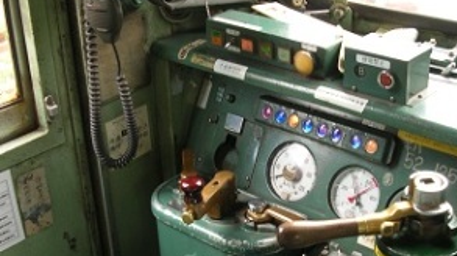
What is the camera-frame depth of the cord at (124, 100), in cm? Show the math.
Opposite edges: (92, 27), (101, 163)
Real span across the line of sight ≈ 24.2 cm
Span in pixels = √((101 − 92)² + (163 − 27)²) = 136 px
Focal length ≈ 790 px
Depth = focal length × real span / span in pixels = 790 × 24.2 / 136 = 140.6 cm
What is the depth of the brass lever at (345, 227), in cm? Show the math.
Opposite edges: (277, 237), (414, 213)
Real span across the line of sight ≈ 19.4 cm
Span in pixels = √((414 − 277)² + (237 − 213)²) = 139 px
Depth = focal length × real span / span in pixels = 790 × 19.4 / 139 = 110.3 cm
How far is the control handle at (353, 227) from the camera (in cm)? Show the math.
Opposite edges: (277, 238), (414, 214)
Real span across the line of sight ≈ 19.5 cm
Span in pixels = √((414 − 277)² + (238 − 214)²) = 139 px
Depth = focal length × real span / span in pixels = 790 × 19.5 / 139 = 110.8 cm
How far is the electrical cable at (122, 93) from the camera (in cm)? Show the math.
Opposite edges: (92, 27), (101, 163)
Real span across the line of sight ≈ 24.2 cm
Span in pixels = √((101 − 92)² + (163 − 27)²) = 136 px
Depth = focal length × real span / span in pixels = 790 × 24.2 / 136 = 140.6 cm
